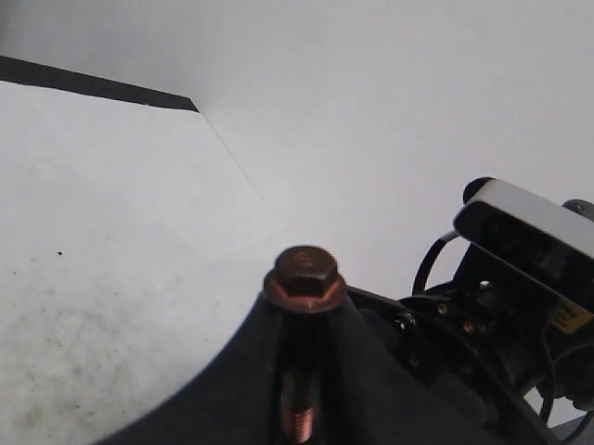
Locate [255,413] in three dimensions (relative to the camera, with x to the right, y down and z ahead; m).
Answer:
(-0.006, 0.031, 0.067)

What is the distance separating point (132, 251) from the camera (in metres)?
0.514

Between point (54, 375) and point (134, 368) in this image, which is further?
point (134, 368)

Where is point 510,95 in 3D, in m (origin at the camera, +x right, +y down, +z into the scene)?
(0.314, -0.158, 0.681)

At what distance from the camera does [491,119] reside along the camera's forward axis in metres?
0.698

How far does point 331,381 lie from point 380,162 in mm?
710

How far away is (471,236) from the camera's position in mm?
201

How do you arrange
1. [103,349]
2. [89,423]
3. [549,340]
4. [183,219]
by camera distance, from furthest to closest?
[183,219] → [103,349] → [89,423] → [549,340]

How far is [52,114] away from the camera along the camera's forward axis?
0.558 m

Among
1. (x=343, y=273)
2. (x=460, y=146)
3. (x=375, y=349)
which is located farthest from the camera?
(x=343, y=273)

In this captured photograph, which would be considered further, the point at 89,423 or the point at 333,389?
the point at 89,423

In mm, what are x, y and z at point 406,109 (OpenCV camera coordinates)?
(178, -152, 752)

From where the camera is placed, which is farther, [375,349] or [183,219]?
[183,219]

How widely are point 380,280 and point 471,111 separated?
0.321 meters

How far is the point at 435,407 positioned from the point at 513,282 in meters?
0.161

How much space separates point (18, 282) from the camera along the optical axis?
1.267 feet

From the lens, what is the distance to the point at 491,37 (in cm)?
68.0

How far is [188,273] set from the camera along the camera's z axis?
1.863 feet

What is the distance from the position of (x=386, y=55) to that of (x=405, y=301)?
0.621m

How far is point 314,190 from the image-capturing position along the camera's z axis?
840 millimetres

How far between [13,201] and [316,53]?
0.544 meters

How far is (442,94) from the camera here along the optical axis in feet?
2.375

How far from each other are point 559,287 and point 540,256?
1.4 centimetres
